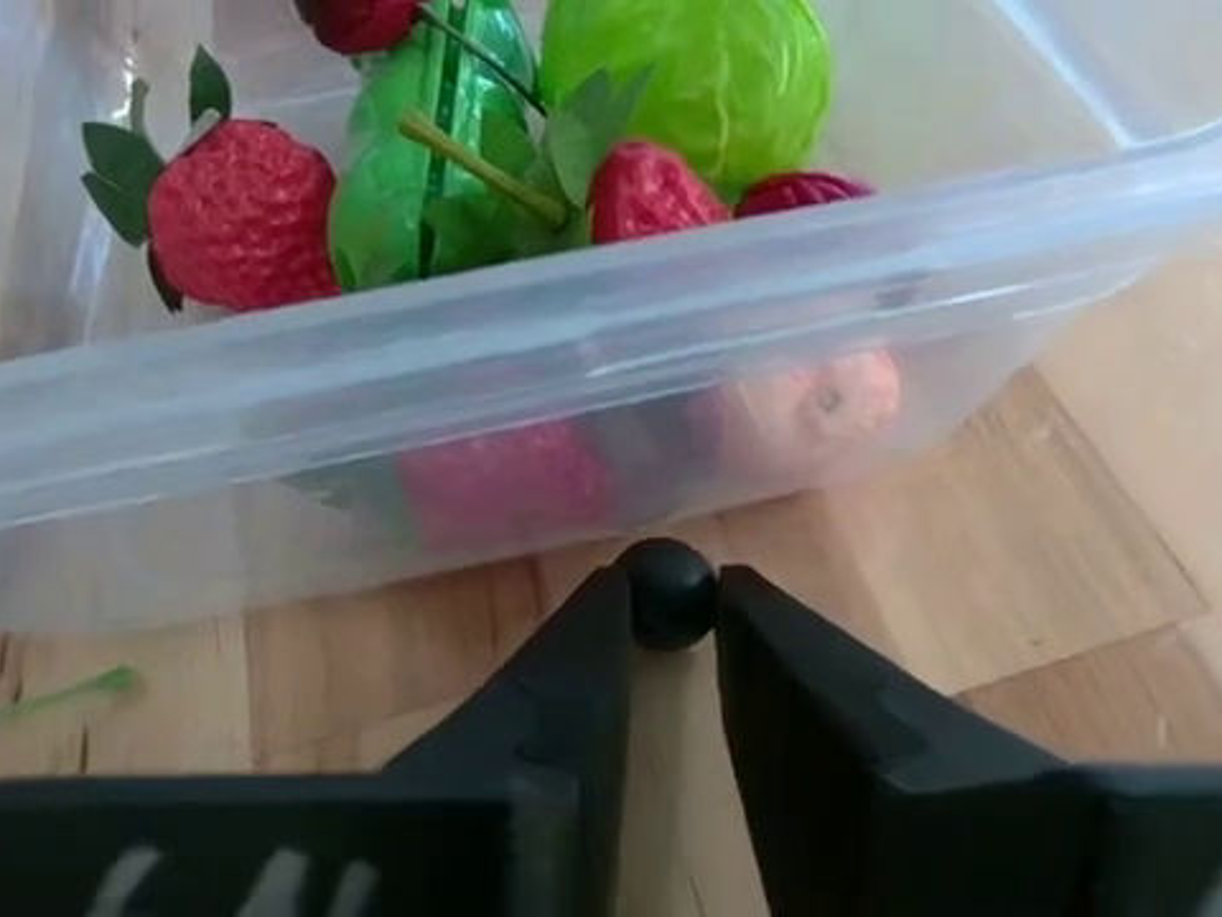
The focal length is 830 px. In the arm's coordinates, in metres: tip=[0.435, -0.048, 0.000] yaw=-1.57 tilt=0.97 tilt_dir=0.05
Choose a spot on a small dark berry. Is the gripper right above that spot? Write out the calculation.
Small dark berry: at (668, 592)
Spot straight below the gripper: (681, 602)
Error right in the picture ≈ -0.001 m
Error up in the picture ≈ 0.000 m
Picture right, in the arm's axes = (cos(yaw), sin(yaw)) = (cos(-1.57), sin(-1.57)) = (0.001, -1.000)
Picture up, in the arm's axes = (-sin(yaw), cos(yaw)) = (1.000, 0.001)
Move = error right × picture right + error up × picture up = -0.001 × (0.001, -1.000) + 0.000 × (1.000, 0.001) = (0.000, 0.001) m
New position = tip + move = (0.435, -0.048) + (0.000, 0.001) = (0.435, -0.047) m
Length of the move = √(0.000² + 0.001²) = 0.001 m
Lined up (within 0.02 m)? 0.001 < 0.02, so yes
